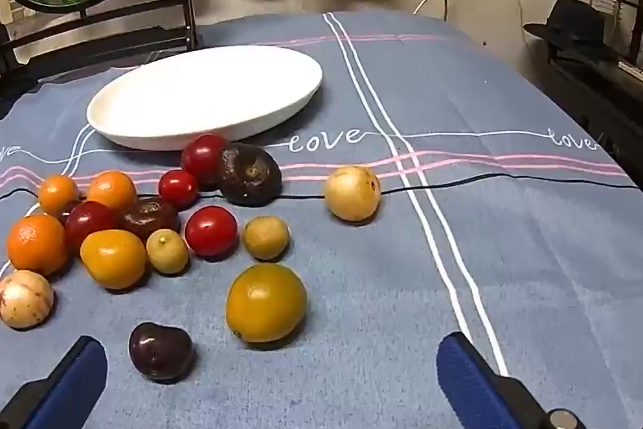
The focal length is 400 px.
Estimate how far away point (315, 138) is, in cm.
34.5
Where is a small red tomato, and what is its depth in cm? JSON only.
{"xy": [212, 229], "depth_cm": 24.2}
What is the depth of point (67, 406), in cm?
7.9
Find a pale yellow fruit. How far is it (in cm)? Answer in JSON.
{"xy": [24, 297], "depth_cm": 20.7}
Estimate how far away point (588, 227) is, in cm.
22.0
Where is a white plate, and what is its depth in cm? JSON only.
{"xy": [233, 92], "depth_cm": 44.0}
